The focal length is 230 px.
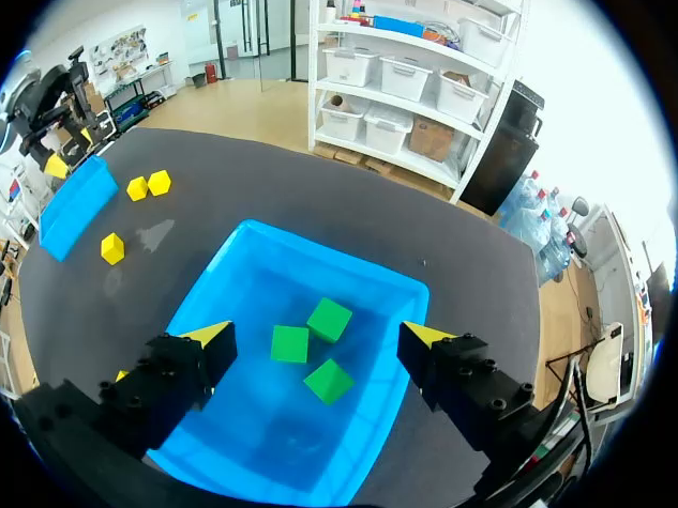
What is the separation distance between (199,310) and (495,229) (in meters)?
0.42

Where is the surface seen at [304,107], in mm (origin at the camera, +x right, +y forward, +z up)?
(-340, 1996, 1537)

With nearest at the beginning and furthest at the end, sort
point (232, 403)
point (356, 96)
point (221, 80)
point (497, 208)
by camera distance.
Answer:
1. point (232, 403)
2. point (356, 96)
3. point (497, 208)
4. point (221, 80)

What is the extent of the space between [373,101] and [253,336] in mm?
1584

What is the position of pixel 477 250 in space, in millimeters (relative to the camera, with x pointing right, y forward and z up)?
(203, 288, 3)

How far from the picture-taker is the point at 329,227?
28.2cm

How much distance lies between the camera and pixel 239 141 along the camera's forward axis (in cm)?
37.8

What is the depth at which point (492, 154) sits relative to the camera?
1.07 m

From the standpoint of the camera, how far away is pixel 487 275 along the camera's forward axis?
10.53 inches

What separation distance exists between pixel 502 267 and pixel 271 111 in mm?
2395

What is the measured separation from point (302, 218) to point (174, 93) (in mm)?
4462

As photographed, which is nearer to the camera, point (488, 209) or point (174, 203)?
point (174, 203)

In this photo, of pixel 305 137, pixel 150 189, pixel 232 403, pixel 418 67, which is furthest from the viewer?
pixel 305 137

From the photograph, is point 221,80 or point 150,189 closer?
point 150,189

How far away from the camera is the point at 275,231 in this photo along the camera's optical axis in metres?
0.18

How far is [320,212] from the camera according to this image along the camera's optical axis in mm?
294

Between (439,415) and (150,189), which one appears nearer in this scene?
(439,415)

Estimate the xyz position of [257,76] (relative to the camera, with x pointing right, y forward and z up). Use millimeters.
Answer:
(-1262, 2620, 2849)

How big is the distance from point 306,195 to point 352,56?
117.4cm

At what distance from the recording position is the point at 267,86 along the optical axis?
2.39 metres

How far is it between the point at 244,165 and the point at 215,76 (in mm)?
4190

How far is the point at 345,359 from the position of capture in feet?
0.65

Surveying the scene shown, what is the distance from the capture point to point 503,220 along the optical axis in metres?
1.24
